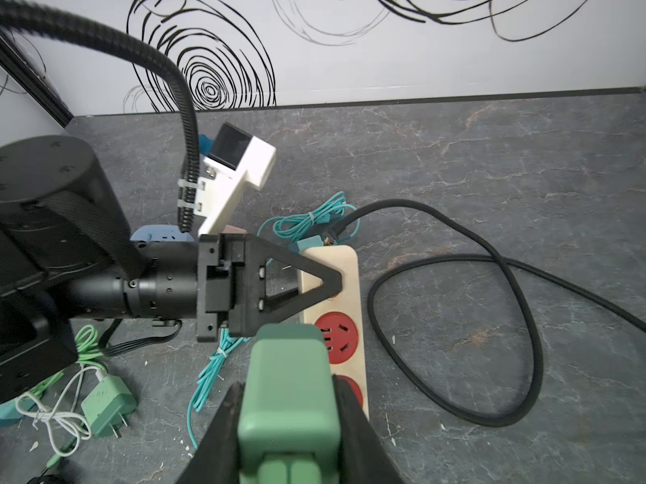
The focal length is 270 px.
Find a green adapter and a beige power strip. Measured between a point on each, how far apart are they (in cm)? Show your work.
Green adapter: pixel (110, 403), depth ≈ 30.4 cm
Beige power strip: pixel (335, 313), depth ≈ 21.7 cm
Difference across the image ≈ 26.2 cm
Depth difference = 30.4 − 21.7 = 8.7 cm
Distance = √(difference across the image² + depth difference²) = √(26.2² + 8.7²) = 27.6 cm
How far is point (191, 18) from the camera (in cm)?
49.3
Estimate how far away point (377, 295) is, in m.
0.333
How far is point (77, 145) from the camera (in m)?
0.156
